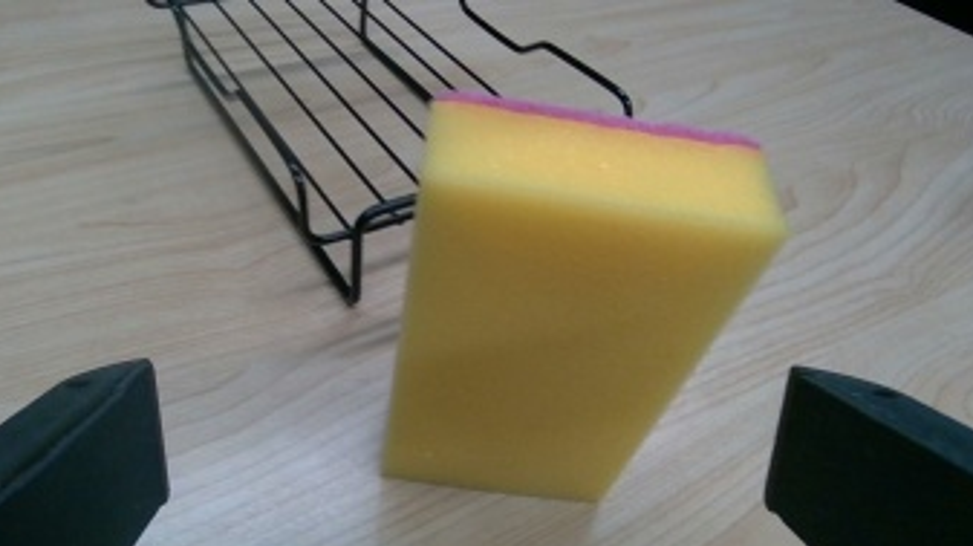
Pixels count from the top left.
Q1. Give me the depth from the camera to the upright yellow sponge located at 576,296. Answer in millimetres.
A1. Approximately 129 millimetres

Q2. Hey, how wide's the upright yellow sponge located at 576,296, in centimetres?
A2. Approximately 6.6 centimetres

